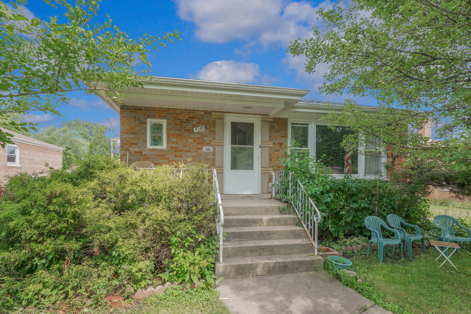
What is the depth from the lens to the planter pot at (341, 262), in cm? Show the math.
Opposite edges: (327, 258), (350, 266)
Real span across the line of sight ≈ 41.0 cm
Span in the image = √((350 - 327)² + (266 - 258)²) = 24 px
Focal length ≈ 230 px
Depth = focal length × real span / span in the image = 230 × 41.0 / 24 = 392.9 cm
